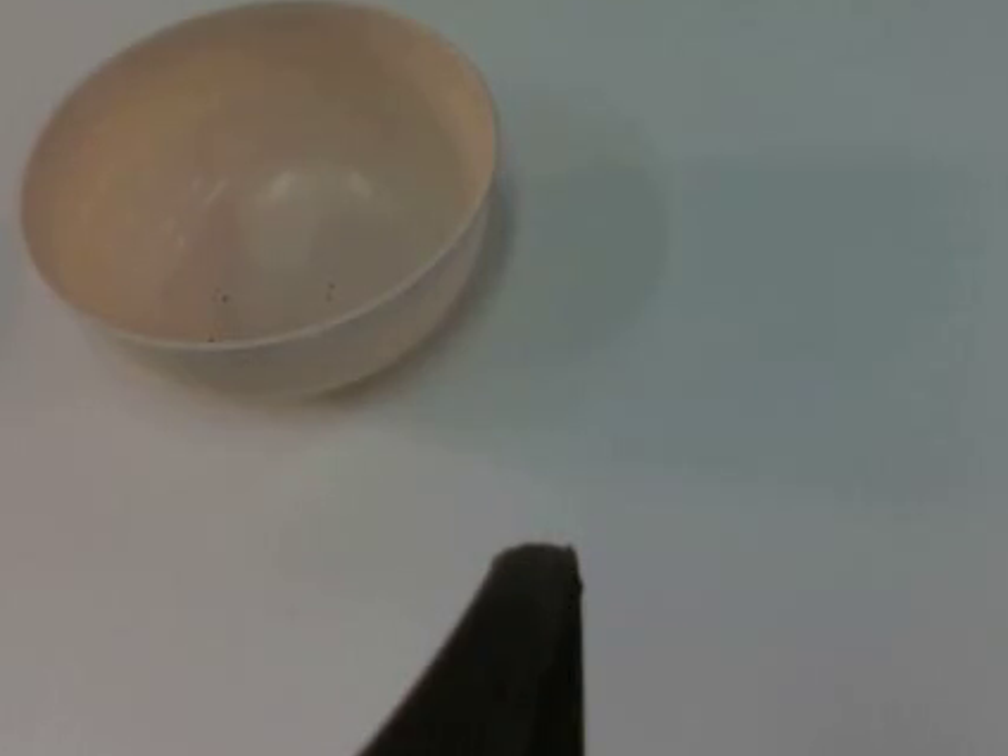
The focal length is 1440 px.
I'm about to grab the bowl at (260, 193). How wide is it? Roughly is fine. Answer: Around 14 centimetres across.
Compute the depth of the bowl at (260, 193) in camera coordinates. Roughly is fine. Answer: That's 51 centimetres.
